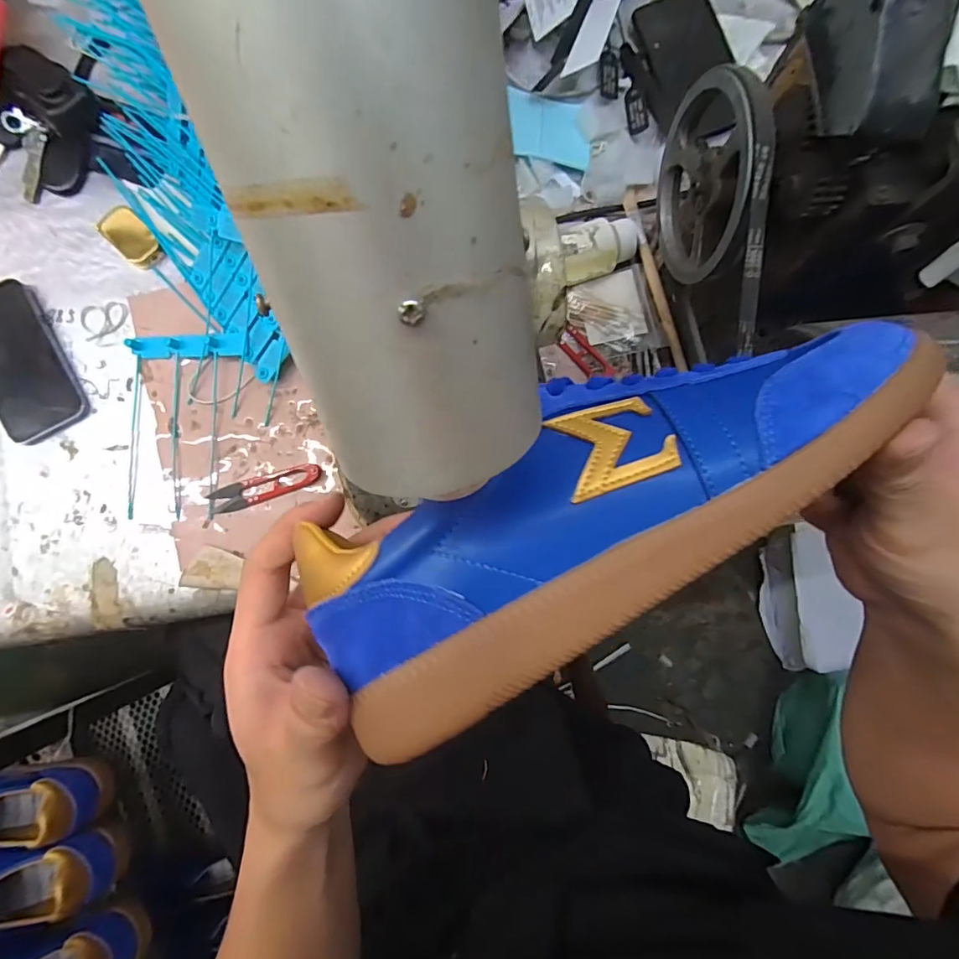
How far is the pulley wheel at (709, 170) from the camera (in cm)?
32.2
